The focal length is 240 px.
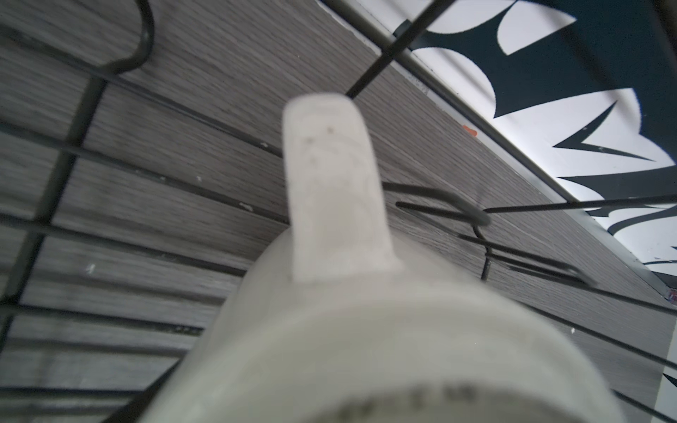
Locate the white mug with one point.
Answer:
(366, 330)

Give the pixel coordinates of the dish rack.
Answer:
[62,161]

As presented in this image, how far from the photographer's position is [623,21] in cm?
13.0

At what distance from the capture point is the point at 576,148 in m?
0.226

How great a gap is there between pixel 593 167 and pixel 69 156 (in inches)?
15.48

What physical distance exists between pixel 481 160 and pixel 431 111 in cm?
6.9

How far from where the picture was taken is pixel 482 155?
0.679 feet

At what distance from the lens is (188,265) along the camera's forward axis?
10.8 centimetres

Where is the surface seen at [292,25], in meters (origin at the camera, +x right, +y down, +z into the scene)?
(-0.029, -0.091, 0.128)

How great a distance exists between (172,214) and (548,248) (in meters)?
0.344

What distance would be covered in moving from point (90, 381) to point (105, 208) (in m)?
0.067

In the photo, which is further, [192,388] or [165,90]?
[165,90]

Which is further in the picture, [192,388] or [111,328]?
[111,328]

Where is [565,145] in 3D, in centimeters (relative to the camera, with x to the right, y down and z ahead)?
(21.3, -5.3, 22.7)

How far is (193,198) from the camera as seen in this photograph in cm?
10.9

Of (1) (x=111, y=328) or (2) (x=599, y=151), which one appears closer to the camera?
(1) (x=111, y=328)

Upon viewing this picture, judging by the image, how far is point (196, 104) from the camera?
10.9 centimetres

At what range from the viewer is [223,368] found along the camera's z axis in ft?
0.209

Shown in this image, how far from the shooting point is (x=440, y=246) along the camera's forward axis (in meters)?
0.186
